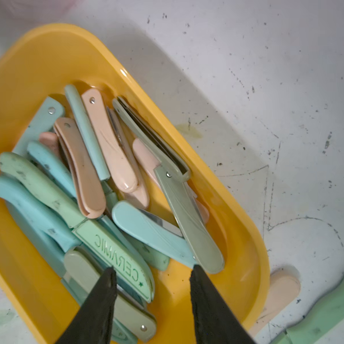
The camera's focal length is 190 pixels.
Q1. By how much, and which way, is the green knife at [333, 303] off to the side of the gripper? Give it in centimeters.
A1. Right by 15.7 centimeters

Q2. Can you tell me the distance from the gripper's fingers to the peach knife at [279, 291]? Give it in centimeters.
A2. 14.5 centimeters

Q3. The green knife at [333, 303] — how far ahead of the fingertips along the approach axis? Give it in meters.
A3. 0.039 meters

